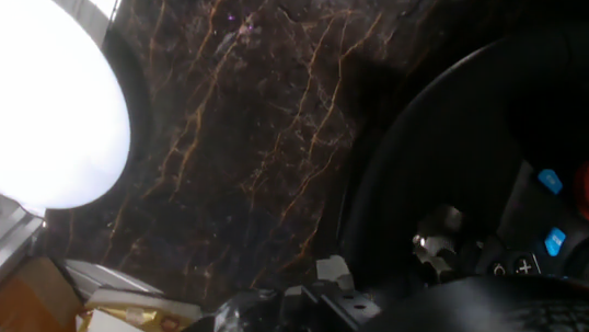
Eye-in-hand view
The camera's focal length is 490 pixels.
Q: What distance separates the point at (211,248) from the camera in centimetres? A rough figure will do. Number only.
A: 48
Q: Depth ordering question: the point at (313,238) in front of the point at (384,80) relative to the camera? True or false?
A: false
Q: How far into the scene is the point at (198,47), counting from the camera in centimetres? A rough figure will do. Number only.
A: 38
Q: The point at (211,248) to the point at (198,47), how far in centimetres? A rough figure will do. Number only.
A: 20
Q: Need depth of the point at (222,166) from the camera. In centimetres, please. A rough figure will do. Number only.
A: 43
Q: What's the spatial distance between the point at (222,166) and the point at (384,80) in centimetres? A rough figure will do. Number only.
A: 16
Q: What's the depth of the point at (250,162) in this frame in centimetres? A rough figure will do. Number only.
A: 42
